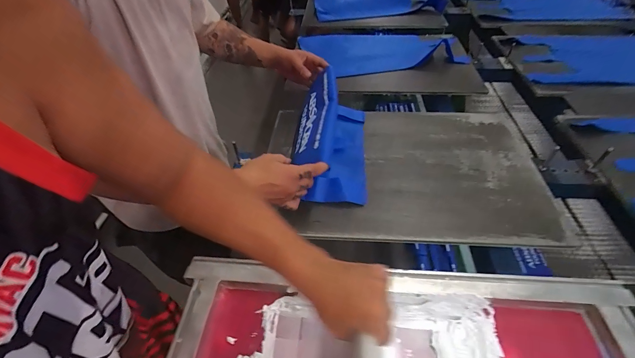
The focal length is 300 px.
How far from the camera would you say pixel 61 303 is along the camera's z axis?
17.5 cm

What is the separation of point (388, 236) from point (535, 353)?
0.259 m

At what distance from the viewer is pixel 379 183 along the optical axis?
637 mm

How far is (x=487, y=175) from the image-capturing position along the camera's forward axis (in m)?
0.642

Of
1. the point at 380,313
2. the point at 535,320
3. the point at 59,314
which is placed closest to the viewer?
the point at 59,314

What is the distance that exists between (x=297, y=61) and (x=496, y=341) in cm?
69.2

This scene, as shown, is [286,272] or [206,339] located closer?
[286,272]

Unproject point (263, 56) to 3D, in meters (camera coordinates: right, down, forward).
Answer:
(-0.146, -0.327, 0.792)

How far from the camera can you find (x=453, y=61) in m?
0.998

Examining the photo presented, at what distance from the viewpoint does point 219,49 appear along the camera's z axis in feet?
2.523

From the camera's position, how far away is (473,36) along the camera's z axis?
117.2 centimetres

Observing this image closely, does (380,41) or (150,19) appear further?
(380,41)

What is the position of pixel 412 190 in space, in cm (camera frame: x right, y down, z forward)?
(19.9, 2.4, 61.8)

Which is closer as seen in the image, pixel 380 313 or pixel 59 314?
pixel 59 314

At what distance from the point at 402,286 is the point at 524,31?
3.587 ft

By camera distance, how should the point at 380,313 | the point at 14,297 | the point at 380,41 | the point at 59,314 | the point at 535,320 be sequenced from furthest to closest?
the point at 380,41, the point at 535,320, the point at 380,313, the point at 59,314, the point at 14,297

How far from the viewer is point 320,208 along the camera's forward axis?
59.1 centimetres

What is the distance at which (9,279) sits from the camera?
145 millimetres

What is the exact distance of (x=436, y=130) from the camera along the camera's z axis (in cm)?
75.0

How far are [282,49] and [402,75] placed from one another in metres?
0.417

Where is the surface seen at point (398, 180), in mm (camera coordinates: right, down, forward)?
(176, 4, 641)

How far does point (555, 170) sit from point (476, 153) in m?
0.167

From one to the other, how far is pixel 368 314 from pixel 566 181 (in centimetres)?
61.8
